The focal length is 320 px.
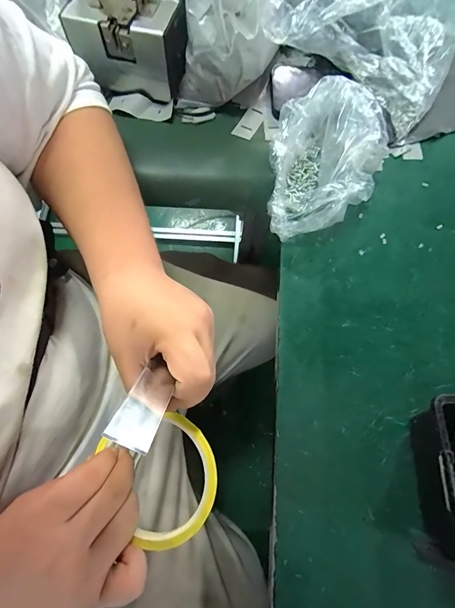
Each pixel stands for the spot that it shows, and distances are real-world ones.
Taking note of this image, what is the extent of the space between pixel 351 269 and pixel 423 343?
9.9 cm

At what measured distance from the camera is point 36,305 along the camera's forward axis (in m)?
0.24

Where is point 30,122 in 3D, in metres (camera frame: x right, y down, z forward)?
(-0.165, -0.149, 0.260)

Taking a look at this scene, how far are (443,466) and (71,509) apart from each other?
24.9 cm

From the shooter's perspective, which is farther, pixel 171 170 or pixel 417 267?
pixel 171 170

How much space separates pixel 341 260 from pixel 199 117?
0.800 feet

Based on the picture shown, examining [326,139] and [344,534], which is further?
[326,139]

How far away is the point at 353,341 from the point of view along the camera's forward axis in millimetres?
322

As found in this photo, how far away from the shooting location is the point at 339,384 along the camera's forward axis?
30.7cm

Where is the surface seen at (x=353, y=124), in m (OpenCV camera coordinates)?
(0.129, -0.187, 0.364)

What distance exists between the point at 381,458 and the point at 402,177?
12.24 inches

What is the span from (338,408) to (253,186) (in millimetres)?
256

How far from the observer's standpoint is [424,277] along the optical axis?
348 mm

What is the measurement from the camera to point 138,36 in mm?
354

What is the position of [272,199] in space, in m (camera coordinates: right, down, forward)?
(0.047, -0.113, 0.367)

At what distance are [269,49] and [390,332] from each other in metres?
0.33

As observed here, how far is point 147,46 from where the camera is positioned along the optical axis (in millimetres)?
359

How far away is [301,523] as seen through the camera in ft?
0.85

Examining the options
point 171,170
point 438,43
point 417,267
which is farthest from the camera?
point 438,43

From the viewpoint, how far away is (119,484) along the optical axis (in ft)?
0.68

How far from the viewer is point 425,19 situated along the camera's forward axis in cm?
45.7

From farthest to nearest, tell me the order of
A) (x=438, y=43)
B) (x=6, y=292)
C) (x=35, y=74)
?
(x=438, y=43)
(x=35, y=74)
(x=6, y=292)

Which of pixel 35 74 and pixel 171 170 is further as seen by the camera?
pixel 171 170
